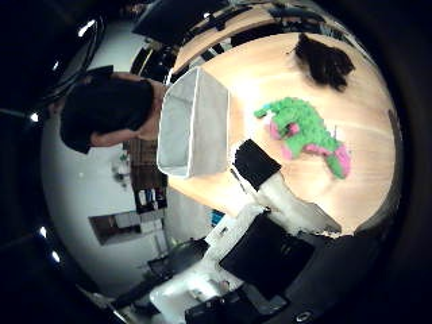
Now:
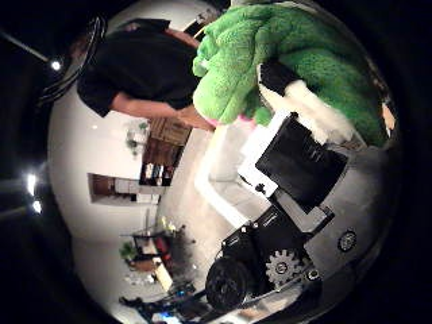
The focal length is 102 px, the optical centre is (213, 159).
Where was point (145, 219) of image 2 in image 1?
[156, 246]
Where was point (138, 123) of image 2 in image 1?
[118, 156]
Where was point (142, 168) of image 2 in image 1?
[135, 197]
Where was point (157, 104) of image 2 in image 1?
[122, 131]
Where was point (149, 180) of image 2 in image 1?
[145, 206]
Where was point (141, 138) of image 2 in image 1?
[125, 170]
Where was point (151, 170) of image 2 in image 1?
[144, 196]
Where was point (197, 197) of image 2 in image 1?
[192, 205]
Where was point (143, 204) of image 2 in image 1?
[149, 232]
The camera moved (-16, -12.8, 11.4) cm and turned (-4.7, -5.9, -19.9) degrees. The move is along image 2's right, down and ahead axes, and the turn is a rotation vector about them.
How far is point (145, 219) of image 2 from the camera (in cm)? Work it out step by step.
Match in image 1: (156, 246)
Lens distortion: too large to triangulate
Depth ≈ 285.7 cm
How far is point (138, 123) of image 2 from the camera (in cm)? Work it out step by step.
Match in image 1: (118, 156)
Lens distortion: too large to triangulate
Depth ≈ 190.0 cm
